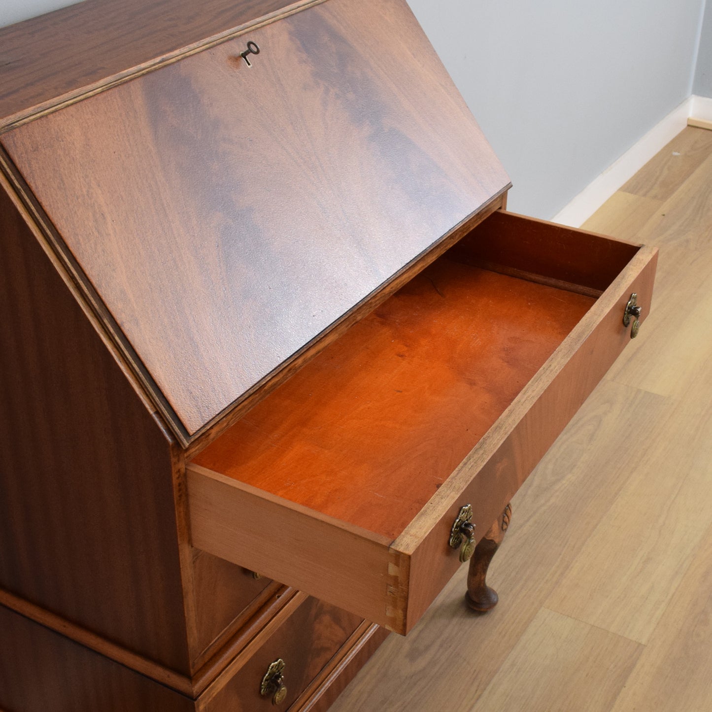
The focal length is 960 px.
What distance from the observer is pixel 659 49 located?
2979 millimetres

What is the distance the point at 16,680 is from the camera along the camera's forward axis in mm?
1212

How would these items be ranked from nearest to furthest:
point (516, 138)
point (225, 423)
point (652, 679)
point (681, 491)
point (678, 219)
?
1. point (225, 423)
2. point (652, 679)
3. point (681, 491)
4. point (516, 138)
5. point (678, 219)

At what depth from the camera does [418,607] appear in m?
0.83

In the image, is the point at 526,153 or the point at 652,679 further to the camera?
the point at 526,153

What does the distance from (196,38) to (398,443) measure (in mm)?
460

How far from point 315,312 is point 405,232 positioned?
190 mm

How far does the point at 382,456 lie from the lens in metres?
0.99

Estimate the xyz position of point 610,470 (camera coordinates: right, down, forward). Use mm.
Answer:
(473, 214, 1791)

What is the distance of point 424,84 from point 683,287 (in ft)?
4.59

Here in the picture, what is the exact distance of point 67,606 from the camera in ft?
3.53

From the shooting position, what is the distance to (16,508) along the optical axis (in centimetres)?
102

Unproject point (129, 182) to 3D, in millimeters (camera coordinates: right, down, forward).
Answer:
(-198, -152, 844)

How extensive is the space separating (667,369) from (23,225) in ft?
5.32

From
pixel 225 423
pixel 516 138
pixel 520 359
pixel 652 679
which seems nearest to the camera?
pixel 225 423

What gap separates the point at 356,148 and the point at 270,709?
2.27 ft

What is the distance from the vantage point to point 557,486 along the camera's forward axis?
176 centimetres

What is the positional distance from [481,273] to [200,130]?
565 millimetres

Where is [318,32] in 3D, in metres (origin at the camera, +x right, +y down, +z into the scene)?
(-0.04, -0.37, 1.09)

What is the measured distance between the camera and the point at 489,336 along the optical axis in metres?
1.22

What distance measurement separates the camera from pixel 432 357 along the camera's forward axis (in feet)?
3.85

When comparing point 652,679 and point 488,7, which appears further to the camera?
point 488,7

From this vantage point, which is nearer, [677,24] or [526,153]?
[526,153]
